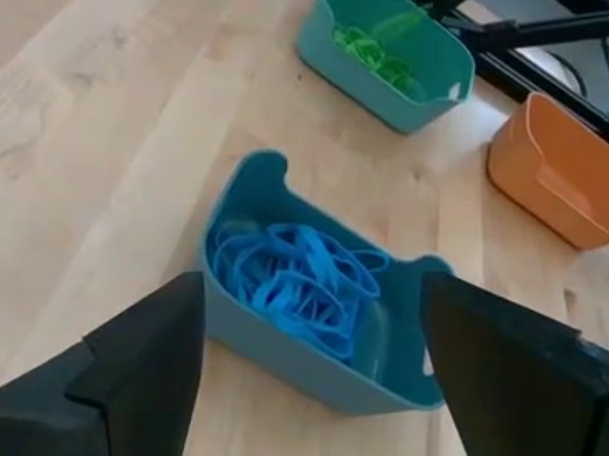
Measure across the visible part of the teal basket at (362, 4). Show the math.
Physical size ≈ 14.3 cm
Edge pixels: (315, 0), (455, 104)
Apparent size = √((455 - 315)² + (104 - 0)²) = 174 px
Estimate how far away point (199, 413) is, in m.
0.272
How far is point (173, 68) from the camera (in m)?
0.392
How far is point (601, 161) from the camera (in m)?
0.546
